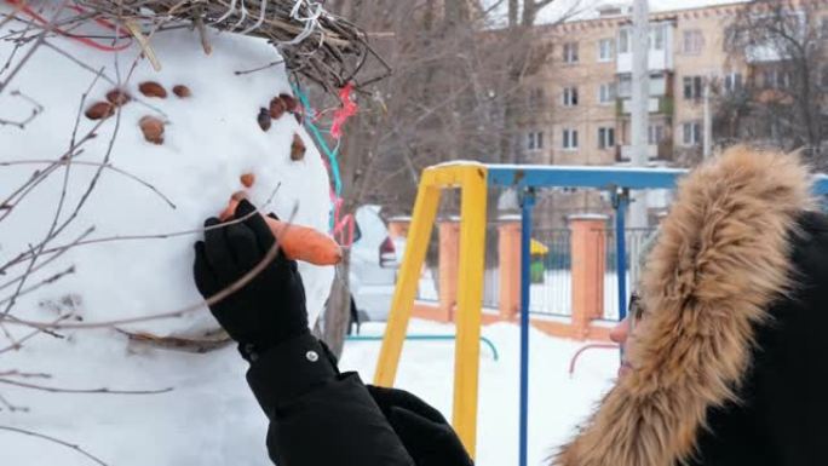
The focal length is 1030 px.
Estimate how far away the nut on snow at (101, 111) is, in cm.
156.5
